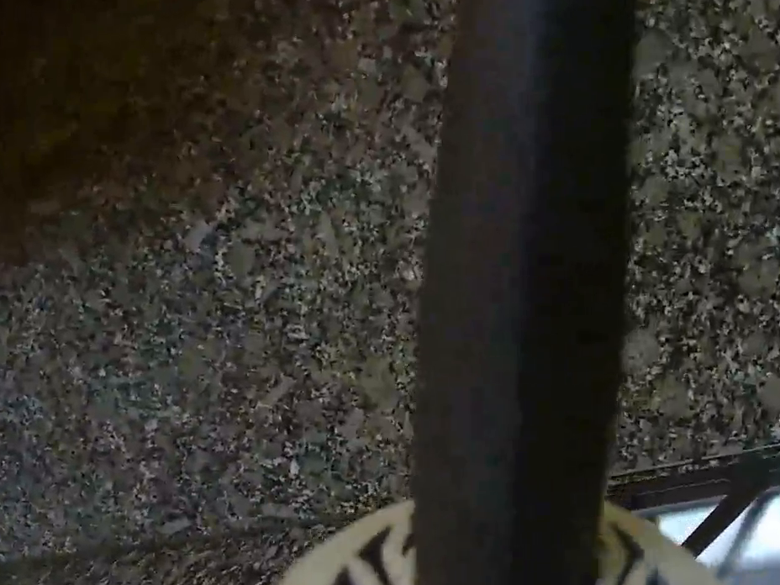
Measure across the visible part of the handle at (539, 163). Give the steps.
Real span: about 1.8 cm
Edges: (438, 157), (625, 169)
Apparent span = sqrt((625 - 438)^2 + (169 - 157)^2) = 187 px
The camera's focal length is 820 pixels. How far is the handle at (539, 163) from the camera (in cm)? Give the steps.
Distance from the camera = focal length * real span / apparent span = 820 * 1.8 / 187 = 7.9 cm
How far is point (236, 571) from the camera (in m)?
0.560
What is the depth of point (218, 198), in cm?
52.4
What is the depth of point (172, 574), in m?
0.584
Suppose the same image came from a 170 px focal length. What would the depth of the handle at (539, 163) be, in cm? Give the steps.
Distance from the camera = focal length * real span / apparent span = 170 * 1.8 / 187 = 1.6 cm
